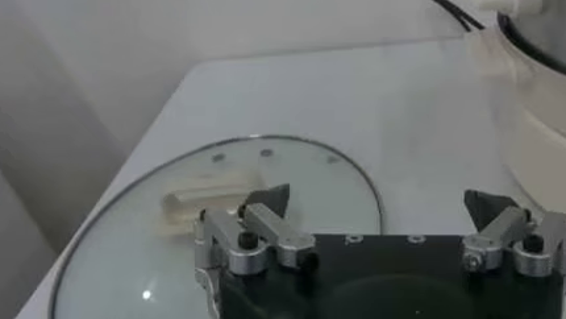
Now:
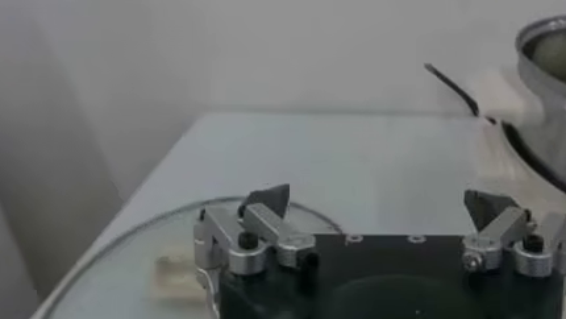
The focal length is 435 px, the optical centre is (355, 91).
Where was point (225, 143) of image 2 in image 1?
[220, 90]
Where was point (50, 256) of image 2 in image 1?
[65, 227]
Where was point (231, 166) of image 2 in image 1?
[228, 111]
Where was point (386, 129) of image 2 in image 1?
[381, 60]
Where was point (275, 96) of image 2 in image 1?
[265, 40]
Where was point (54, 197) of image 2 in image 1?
[58, 168]
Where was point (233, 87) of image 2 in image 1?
[221, 35]
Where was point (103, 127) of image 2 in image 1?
[94, 92]
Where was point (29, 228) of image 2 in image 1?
[39, 202]
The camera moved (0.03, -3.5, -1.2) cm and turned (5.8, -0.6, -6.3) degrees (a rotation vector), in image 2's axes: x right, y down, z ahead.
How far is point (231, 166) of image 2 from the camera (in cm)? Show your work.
Match in image 1: (228, 111)
Lens distortion: small
With the camera's turn undone = (228, 111) rotated by (-5.8, 0.6, 6.3) degrees = (228, 141)
Parallax in y = 141 - 166 = -25 px
Pixels from centre = 141 - 91 = 50 px
Depth = (focal length * move down - pixels from centre * move ahead) / parallax = (435 * (-3.5) - 50 * (-1.2)) / (-25) = (-1522.5 - (-60)) / (-25) = -1462.5 / (-25) = 58.5 cm
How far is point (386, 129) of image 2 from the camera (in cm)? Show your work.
Match in image 1: (381, 60)
Lens distortion: small
With the camera's turn undone = (381, 60) rotated by (-5.8, 0.6, 6.3) degrees = (386, 107)
Parallax in y = 107 - 129 = -22 px
Pixels from centre = 107 - 91 = 16 px
Depth = (focal length * move down - pixels from centre * move ahead) / parallax = (435 * (-3.5) - 16 * (-1.2)) / (-22) = (-1522.5 - (-19.2)) / (-22) = -1503.3 / (-22) = 68.3 cm
